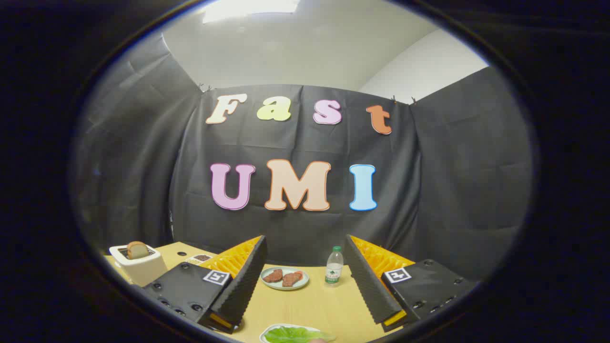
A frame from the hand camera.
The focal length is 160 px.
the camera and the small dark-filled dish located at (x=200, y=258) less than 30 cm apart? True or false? False.
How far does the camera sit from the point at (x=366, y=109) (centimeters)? 92.6
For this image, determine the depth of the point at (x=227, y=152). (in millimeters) 845
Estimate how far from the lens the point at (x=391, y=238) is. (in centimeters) 77.3
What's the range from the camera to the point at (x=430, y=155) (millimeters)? 778
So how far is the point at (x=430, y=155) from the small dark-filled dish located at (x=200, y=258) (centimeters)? 147.3
